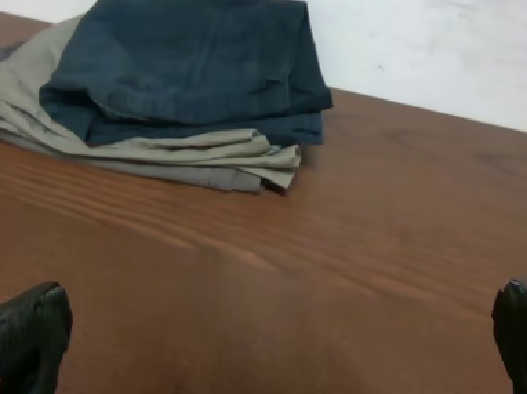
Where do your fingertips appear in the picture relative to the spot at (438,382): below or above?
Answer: above
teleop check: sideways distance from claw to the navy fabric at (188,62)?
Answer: left 4 in
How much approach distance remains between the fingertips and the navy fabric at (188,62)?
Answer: 14 in
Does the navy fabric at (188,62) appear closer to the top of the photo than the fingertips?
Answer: yes
